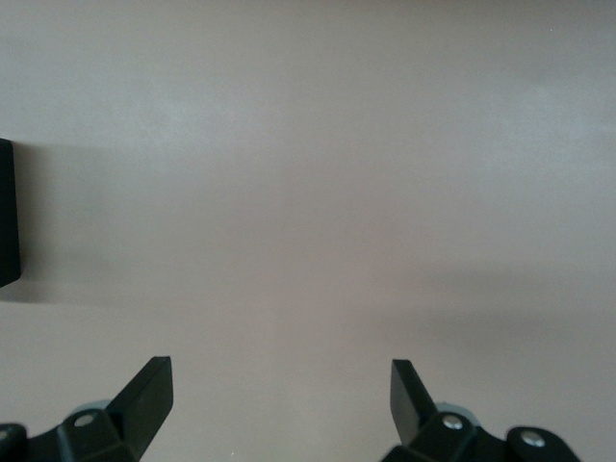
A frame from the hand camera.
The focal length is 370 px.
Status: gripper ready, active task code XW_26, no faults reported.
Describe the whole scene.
A smooth, pale greyish-beige surface fills most of the view, with soft shadows and faint reflections on it. Two black gripper fingers with silver screws reach in from the bottom left and bottom right. Part of a black object with a straight edge shows at the left side.
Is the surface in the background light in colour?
Yes, it's light.
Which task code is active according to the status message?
The active task code is XW_26.
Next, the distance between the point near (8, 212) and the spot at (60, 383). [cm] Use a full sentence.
Measured point to point, the point near (8, 212) and the spot at (60, 383) are 29.7 cm apart.
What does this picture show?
It shows a plain, pale surface with two black gripper fingers at the bottom and part of a dark object at the left edge.
